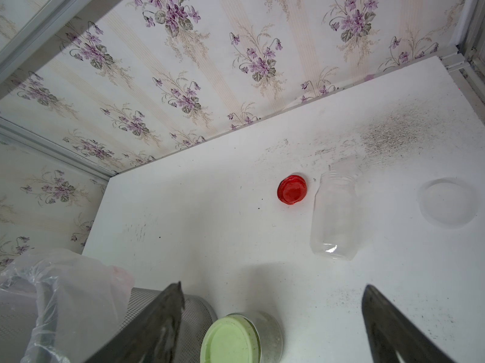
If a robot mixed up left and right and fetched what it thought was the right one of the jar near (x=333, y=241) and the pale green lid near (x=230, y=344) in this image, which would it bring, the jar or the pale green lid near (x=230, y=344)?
the pale green lid

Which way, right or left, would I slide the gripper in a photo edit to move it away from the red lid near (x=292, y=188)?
left

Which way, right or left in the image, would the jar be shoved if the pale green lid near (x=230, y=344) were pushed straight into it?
right

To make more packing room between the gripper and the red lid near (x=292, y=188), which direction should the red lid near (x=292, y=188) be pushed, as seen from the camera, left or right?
right

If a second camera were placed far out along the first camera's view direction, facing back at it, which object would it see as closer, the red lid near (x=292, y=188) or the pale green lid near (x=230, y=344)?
the red lid

